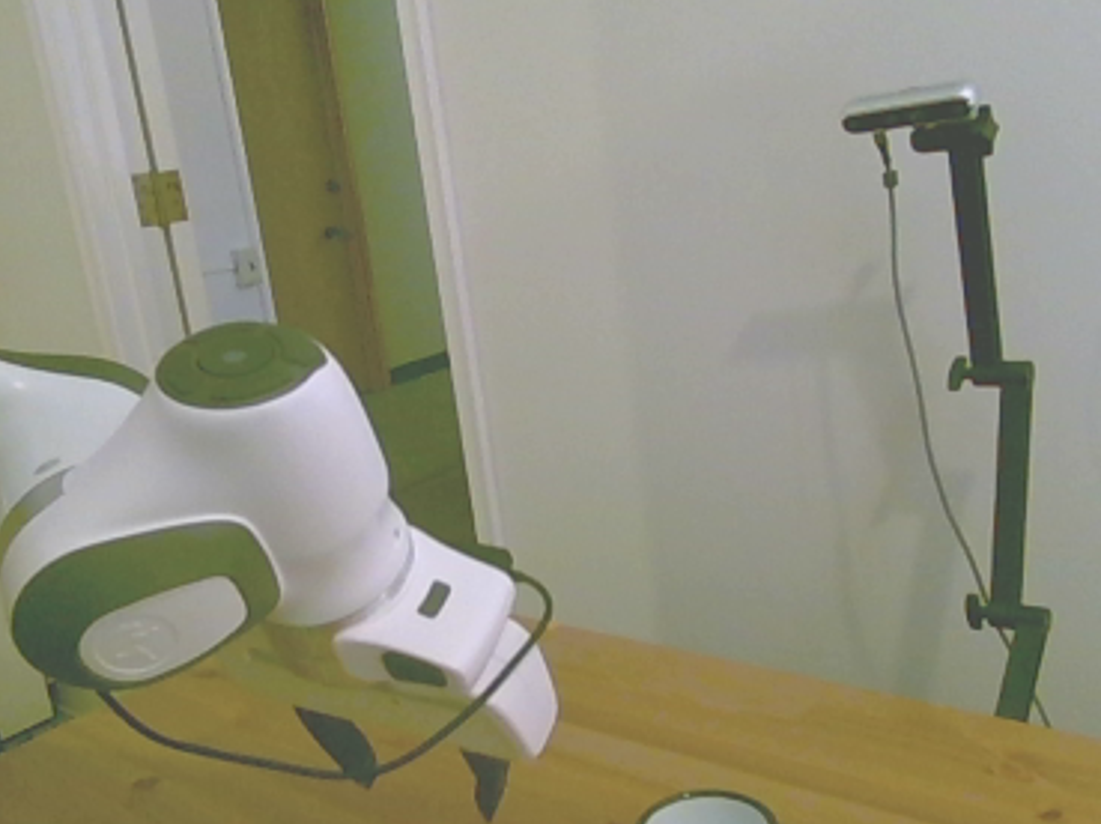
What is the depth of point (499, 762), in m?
0.68
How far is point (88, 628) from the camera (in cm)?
47.7
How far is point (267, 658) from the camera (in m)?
0.65
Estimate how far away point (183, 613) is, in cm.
49.1
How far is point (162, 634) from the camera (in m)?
0.49
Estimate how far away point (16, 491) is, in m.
0.51
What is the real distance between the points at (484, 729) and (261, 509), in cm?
18.6
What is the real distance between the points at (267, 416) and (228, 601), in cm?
8.3
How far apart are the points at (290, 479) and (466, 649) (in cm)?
12.3
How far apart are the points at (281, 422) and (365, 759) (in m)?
0.31
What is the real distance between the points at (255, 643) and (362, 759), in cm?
12.2
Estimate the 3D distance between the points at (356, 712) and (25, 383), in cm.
24.6
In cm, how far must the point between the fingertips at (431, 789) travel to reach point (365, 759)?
4.5
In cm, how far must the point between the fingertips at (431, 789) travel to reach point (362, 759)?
4.6
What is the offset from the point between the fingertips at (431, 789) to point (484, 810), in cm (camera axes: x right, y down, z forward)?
3.5, 0.3, -3.3
